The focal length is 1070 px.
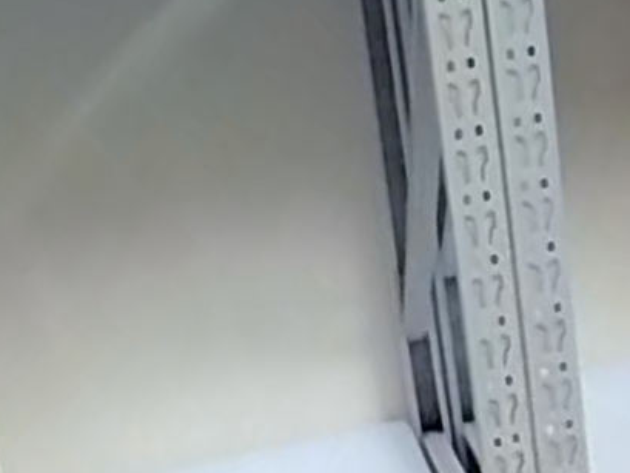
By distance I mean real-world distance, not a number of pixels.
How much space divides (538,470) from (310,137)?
1.648 feet

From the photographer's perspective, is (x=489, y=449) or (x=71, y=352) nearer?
(x=489, y=449)

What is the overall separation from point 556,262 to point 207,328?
59.9cm

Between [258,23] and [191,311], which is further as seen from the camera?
[191,311]

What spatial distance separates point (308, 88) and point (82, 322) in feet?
1.389

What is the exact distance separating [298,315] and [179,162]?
268mm

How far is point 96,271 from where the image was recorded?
140.4 centimetres

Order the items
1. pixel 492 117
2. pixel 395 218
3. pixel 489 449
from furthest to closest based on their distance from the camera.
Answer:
pixel 395 218 > pixel 489 449 > pixel 492 117

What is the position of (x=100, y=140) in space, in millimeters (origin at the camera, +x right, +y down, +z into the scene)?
(-267, -120, 1349)

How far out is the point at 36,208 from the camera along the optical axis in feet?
4.418

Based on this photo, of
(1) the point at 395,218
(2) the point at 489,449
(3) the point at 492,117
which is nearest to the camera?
(3) the point at 492,117

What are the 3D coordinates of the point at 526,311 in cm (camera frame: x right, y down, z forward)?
(19.7, 7.0, 100.3)

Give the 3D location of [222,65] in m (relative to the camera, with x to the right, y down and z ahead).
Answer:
(-0.113, -0.209, 1.297)

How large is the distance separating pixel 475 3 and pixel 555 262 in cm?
25.5

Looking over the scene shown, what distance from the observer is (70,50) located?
129.0 cm

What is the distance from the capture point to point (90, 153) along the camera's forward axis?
1350mm

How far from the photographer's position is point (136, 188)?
137.3cm

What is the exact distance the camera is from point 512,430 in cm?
103.2

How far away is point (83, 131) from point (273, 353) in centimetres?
39.5

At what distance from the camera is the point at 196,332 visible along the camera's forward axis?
1.454m

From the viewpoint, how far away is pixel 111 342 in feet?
4.688

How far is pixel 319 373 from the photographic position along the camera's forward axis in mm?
1496
